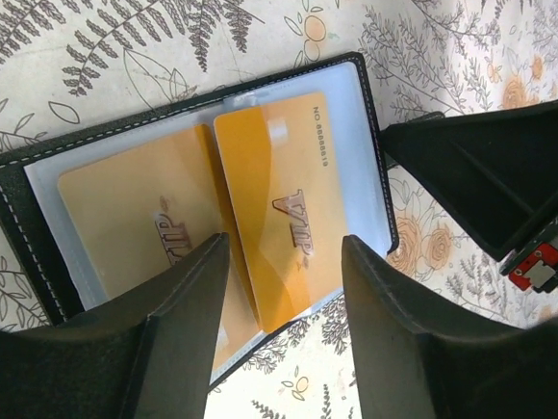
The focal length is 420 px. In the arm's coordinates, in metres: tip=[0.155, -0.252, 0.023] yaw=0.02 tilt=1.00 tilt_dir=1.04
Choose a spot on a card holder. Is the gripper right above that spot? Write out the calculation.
Card holder: pixel (2, 170)
Spot straight below the gripper: (267, 239)
Error right in the image: about -0.082 m
Error up in the image: about 0.027 m
Image right, in the arm's axes = (cos(yaw), sin(yaw)) = (cos(0.02), sin(0.02)) = (1.000, 0.020)
Image up, in the arm's axes = (-sin(yaw), cos(yaw)) = (-0.020, 1.000)
Move = error right * image right + error up * image up = -0.082 * (1.000, 0.020) + 0.027 * (-0.020, 1.000) = (-0.083, 0.025) m
Goal = tip + move = (0.155, -0.252) + (-0.083, 0.025) = (0.072, -0.227) m
Distance to move = sqrt((-0.083)^2 + 0.025^2) = 0.087 m
Lined up (within 0.02 m)? 0.087 >= 0.02, so no
